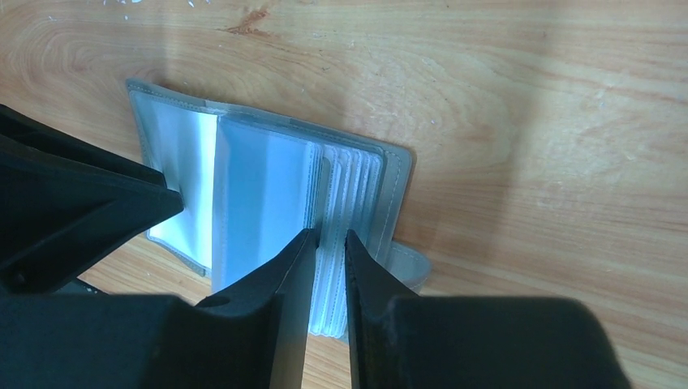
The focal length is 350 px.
Operator: Left or right: where is the card holder @ x=273, y=174 relative to the jaws? Format: JSON
Robot: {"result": "left"}
Operator: how far in front of the tool tip is the card holder @ x=273, y=174, along the approach
Measure in cm. Format: JSON
Robot: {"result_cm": 3.2}
